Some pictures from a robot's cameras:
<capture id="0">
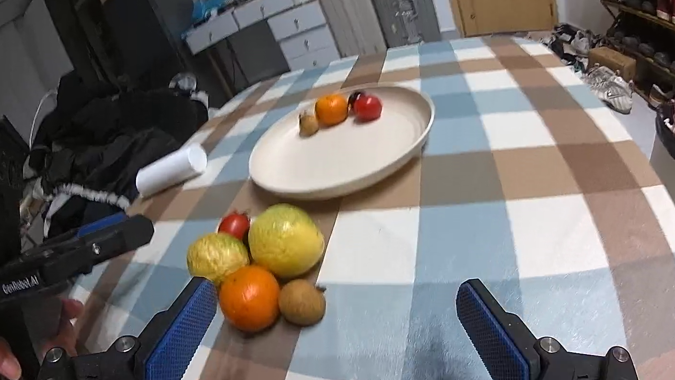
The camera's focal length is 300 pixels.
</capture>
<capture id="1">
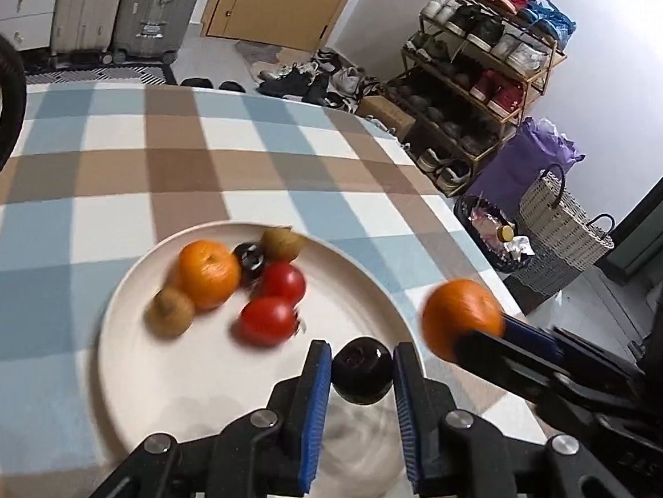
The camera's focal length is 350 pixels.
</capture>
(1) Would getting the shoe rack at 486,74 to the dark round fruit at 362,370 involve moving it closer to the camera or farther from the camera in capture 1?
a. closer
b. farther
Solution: a.
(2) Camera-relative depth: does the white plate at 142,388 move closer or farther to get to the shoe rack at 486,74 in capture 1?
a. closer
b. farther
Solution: b.
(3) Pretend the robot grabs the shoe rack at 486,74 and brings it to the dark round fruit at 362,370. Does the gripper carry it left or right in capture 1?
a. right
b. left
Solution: b.
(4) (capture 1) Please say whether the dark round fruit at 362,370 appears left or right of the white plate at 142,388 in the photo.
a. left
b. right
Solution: b.
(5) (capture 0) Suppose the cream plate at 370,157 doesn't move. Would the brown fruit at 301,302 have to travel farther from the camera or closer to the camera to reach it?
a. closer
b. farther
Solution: b.
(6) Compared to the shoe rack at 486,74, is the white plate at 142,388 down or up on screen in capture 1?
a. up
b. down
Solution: b.
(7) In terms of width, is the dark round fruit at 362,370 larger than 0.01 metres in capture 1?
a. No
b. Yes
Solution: b.
